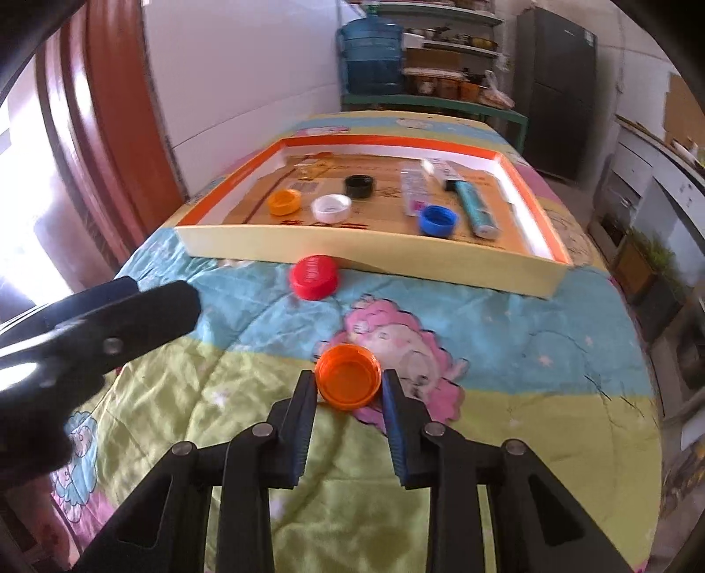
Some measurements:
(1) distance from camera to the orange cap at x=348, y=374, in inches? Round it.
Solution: 5 in
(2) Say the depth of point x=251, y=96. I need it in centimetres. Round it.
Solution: 38 cm
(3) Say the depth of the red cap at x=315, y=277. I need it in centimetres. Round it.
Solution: 16 cm
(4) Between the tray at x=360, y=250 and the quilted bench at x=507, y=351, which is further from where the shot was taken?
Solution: the tray
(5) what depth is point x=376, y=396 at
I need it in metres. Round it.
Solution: 0.12 m
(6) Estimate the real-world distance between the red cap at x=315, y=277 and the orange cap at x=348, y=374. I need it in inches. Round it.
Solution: 3 in
